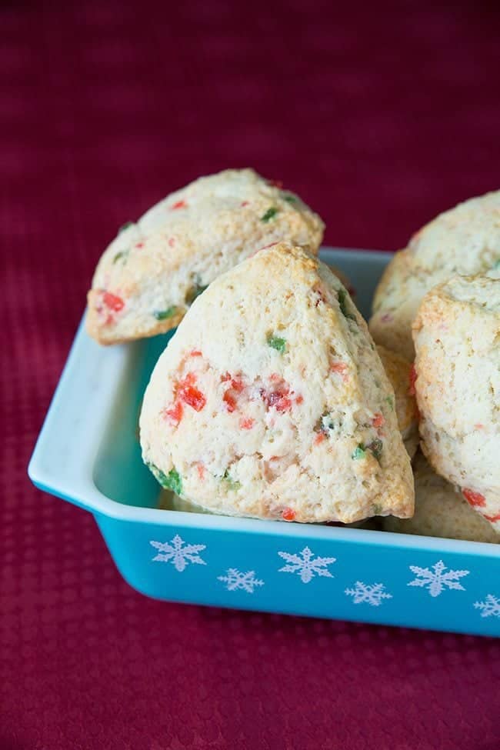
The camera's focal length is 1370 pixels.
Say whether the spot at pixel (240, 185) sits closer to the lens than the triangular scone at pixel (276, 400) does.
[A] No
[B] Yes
[A]

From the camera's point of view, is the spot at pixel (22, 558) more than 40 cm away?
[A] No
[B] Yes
[B]

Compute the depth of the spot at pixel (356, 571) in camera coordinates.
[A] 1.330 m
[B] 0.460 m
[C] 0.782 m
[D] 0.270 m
[B]

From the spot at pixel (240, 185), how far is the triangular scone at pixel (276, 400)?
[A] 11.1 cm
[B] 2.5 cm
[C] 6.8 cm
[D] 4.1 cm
[A]

